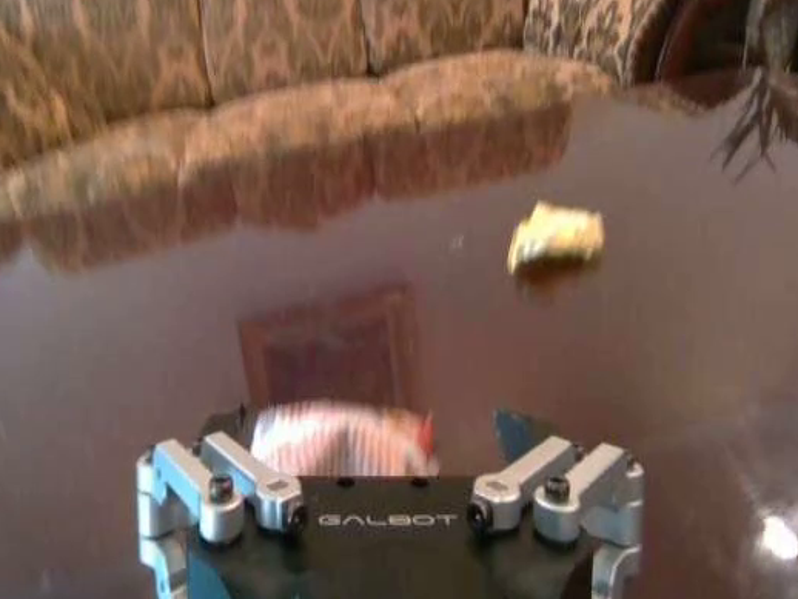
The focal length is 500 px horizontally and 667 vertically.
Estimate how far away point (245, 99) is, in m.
1.539
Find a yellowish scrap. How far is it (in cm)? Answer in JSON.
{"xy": [561, 233], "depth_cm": 42.5}
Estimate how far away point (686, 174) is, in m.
0.508
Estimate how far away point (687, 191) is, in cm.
46.9
